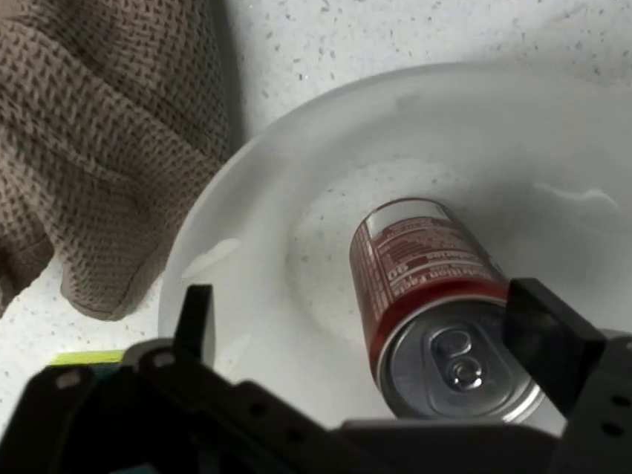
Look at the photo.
1. From this vantage point, how far off is the surface at x=419, y=281?
A. 31.1cm B. 18.1cm C. 53.5cm D. 10.5cm
B
2. The surface at x=313, y=222 is how far from the camera?
A. 12.3cm B. 26.2cm
B
3. Which is further into the scene, the surface at x=397, y=119 or the surface at x=71, y=229?
A. the surface at x=397, y=119 B. the surface at x=71, y=229
A
4. Can you tell how far the surface at x=402, y=88 is from the camera?
A. 64.8cm B. 20.4cm C. 36.3cm
B
5. Range to the surface at x=137, y=94?
A. 9.9cm B. 19.6cm C. 38.7cm D. 5.0cm
B
6. Give the 3D distance separating the surface at x=397, y=119 and the surface at x=137, y=94.
A. 3.3cm B. 10.9cm C. 19.8cm D. 6.0cm
B
7. What is the depth value of the surface at x=295, y=140?
A. 6.1cm B. 22.0cm C. 11.6cm
B
8. Between the surface at x=295, y=140 and the surface at x=313, y=222, how far is it?
A. 2.6cm B. 3.7cm C. 7.8cm D. 5.4cm
D
